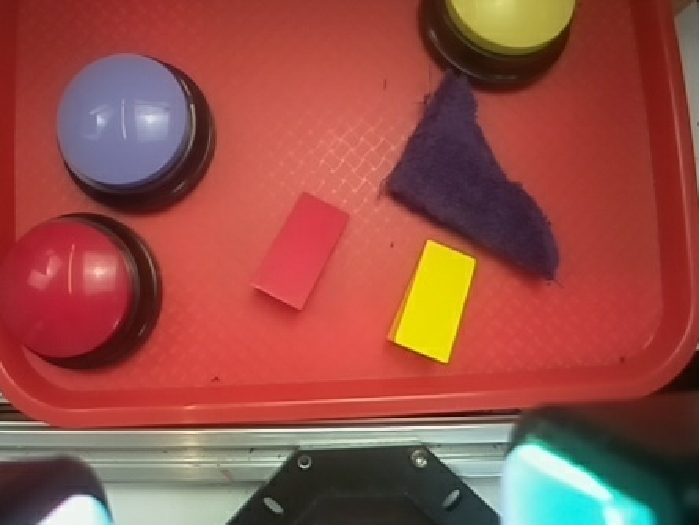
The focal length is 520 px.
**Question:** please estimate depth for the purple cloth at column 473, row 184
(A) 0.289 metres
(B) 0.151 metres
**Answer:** A

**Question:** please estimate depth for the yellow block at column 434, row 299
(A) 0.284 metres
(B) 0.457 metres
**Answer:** A

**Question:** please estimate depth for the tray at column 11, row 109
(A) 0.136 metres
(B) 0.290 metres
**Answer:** B

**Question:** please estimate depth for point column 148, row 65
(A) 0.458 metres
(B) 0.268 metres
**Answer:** B

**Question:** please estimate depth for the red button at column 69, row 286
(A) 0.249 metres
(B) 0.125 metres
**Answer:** A

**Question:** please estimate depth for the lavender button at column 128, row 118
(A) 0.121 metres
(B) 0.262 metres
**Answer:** B

